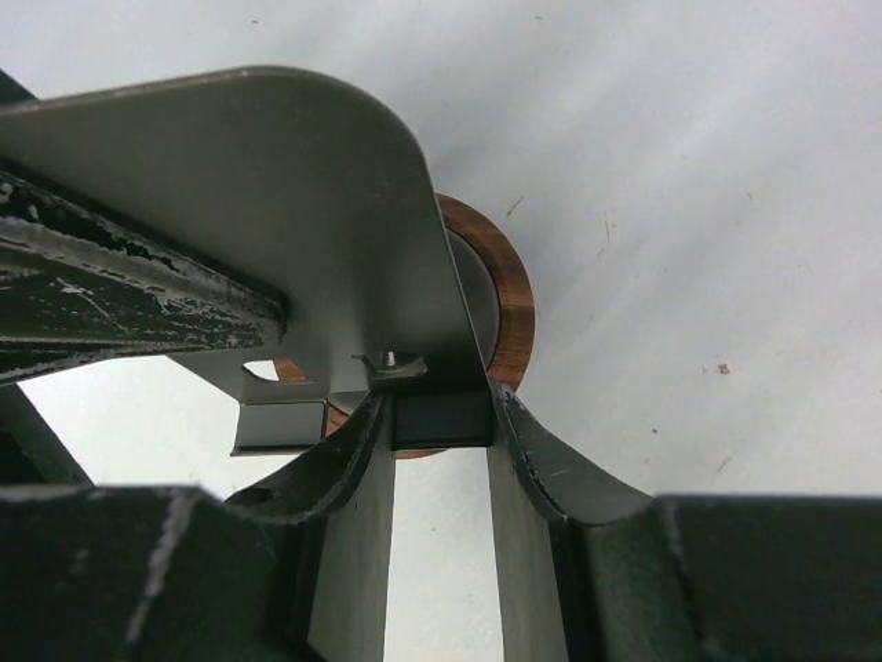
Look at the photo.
Where is the dark block at (441, 418) relative to the thin grey metal plate at (274, 179) in the image, left or right?
=> right
would the thin grey metal plate at (274, 179) travel farther from the camera or closer to it on its way to the dark block at (441, 418)?
=> farther
